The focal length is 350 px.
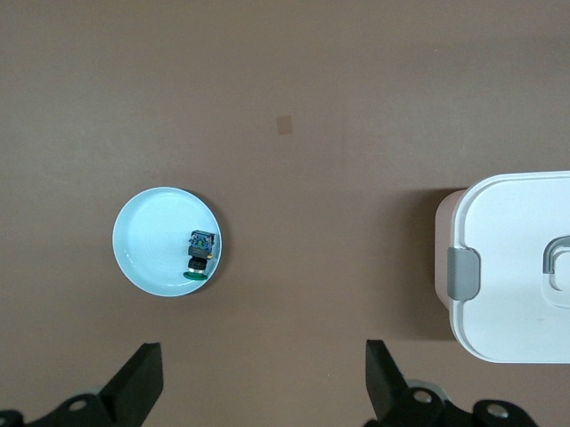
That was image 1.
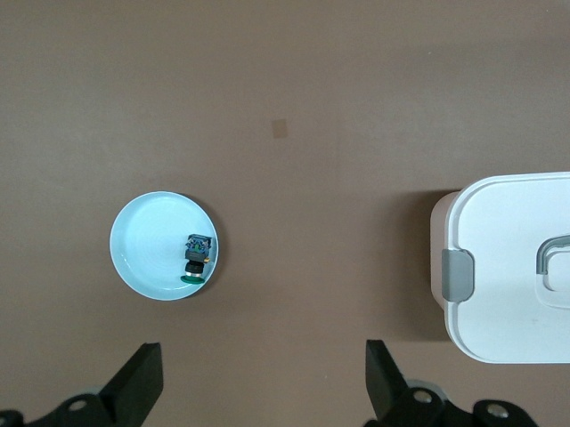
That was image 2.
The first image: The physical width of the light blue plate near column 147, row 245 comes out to one hundred eighty-six millimetres.
